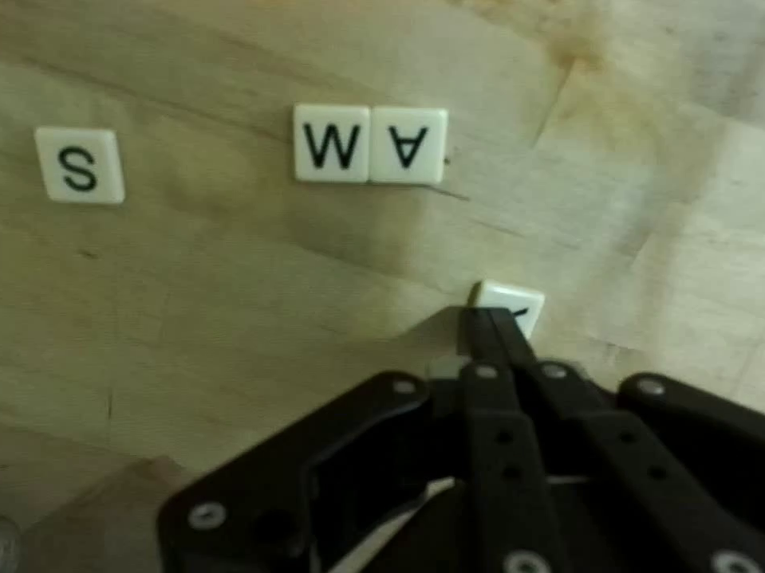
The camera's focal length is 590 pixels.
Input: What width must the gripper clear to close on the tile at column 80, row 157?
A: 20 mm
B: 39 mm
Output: A: 20 mm
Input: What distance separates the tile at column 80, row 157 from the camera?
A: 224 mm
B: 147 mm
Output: B: 147 mm
